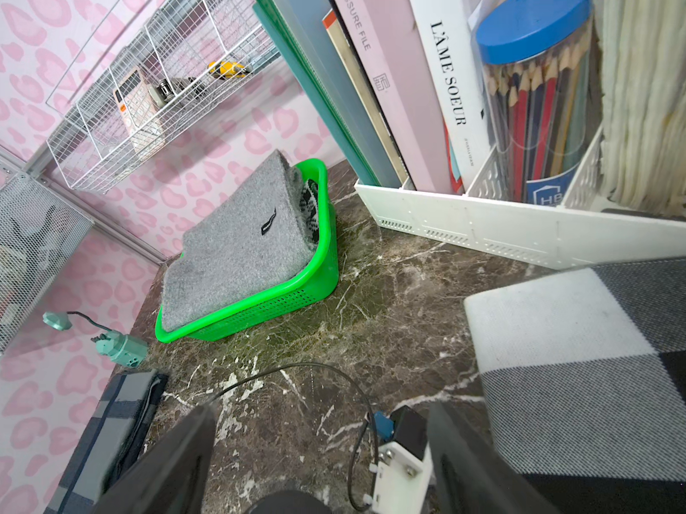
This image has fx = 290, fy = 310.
Operator: From this vantage point, how far off is pixel 593,237? No need to be exact.
Robot: 10 inches
Operator: Under 9 inches from the camera, pixel 296,369? Answer yes or no.
Robot: no
Operator: Does pixel 111,485 fall at a range of less than 40 inches from the camera? Answer yes or no.
Robot: yes
Operator: Does pixel 42,395 or pixel 414,270 sit farther from the camera?
Robot: pixel 42,395
Operator: what is distance of pixel 279,420 to the camera
No need to be exact.
Robot: 15 inches
Operator: how far is pixel 279,420 from pixel 402,68 in real life
No need to be exact.
Robot: 16 inches
Operator: I want to know how far pixel 402,68 is from the camera. No need to be exact.
Robot: 11 inches
